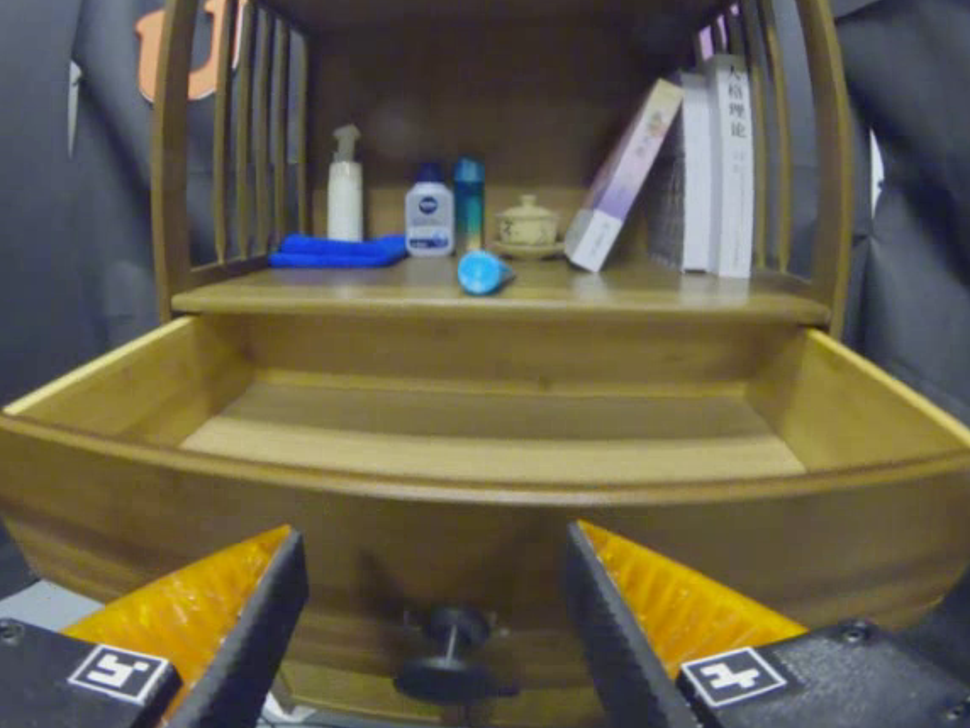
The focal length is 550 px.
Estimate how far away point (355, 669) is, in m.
0.189
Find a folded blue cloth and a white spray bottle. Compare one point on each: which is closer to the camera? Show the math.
Folded blue cloth: pixel (338, 252), depth ≈ 59.3 cm
White spray bottle: pixel (346, 185), depth ≈ 66.9 cm
Compare the depths: 59.3 < 66.9
Closer to the camera: folded blue cloth
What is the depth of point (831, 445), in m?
0.300
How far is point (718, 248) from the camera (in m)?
0.511
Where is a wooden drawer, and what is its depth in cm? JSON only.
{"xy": [533, 525], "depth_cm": 15.0}
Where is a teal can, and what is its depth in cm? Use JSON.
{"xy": [468, 194], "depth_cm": 67.2}
